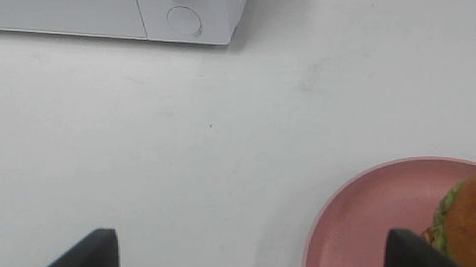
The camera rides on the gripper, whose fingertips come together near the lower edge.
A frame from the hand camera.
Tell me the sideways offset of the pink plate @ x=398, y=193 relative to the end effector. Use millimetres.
To line the gripper up with the pink plate @ x=398, y=193, it needs to move 118 mm right.

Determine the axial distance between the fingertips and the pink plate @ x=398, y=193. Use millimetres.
Ignoring sideways offset, the pink plate @ x=398, y=193 is ahead of the fingertips along the approach axis by 240 mm.

